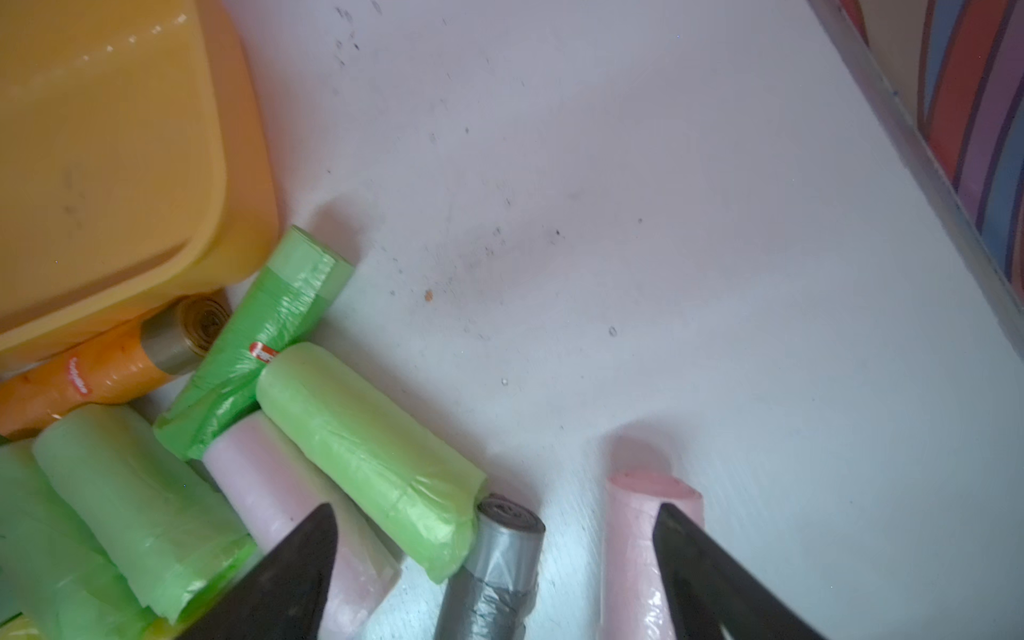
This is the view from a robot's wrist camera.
Question: When the light green roll at (410, 481) is pulled away from the pink roll at (634, 609), which side of the light green roll at (410, 481) goes last, right or left?
Answer: right

Question: To wedge a folded napkin into the gap between the light green roll at (410, 481) and the pink roll at (634, 609), which side of the pink roll at (634, 609) should it go against, from the camera's view: right or left?
Answer: left

